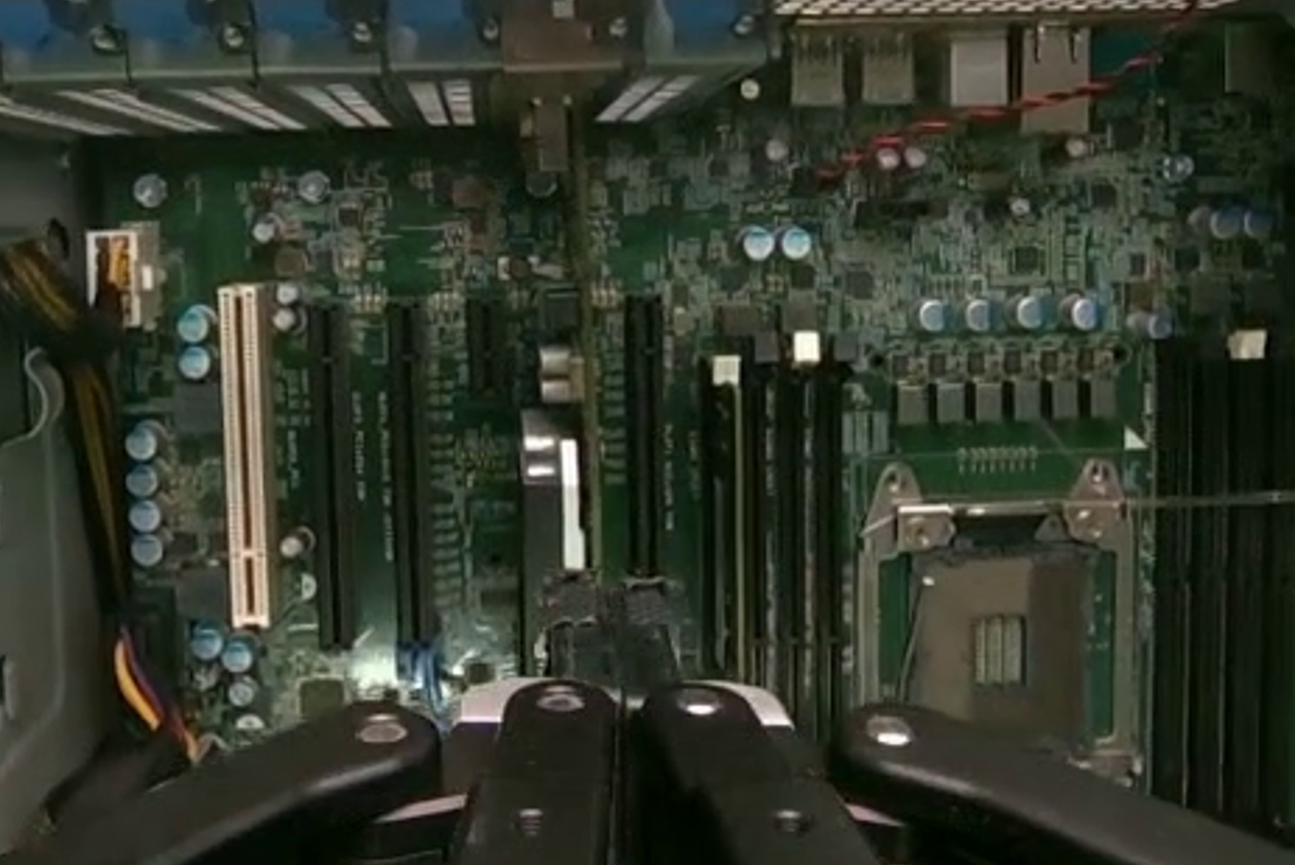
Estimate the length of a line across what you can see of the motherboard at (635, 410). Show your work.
Actual span ~ 29.4 cm
Edge pixels: (127, 419), (1240, 400)
Apparent span = sqrt((1240 - 127)**2 + (419 - 400)**2) = 1113 px
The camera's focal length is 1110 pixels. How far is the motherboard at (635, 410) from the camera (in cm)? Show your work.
Depth = focal length * actual span / apparent span = 1110 * 29.4 / 1113 = 29.3 cm
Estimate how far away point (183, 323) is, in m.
0.276
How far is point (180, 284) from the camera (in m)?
0.282
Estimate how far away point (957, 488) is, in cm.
29.3
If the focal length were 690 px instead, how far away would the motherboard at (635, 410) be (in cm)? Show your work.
Depth = focal length * actual span / apparent span = 690 * 29.4 / 1113 = 18.2 cm
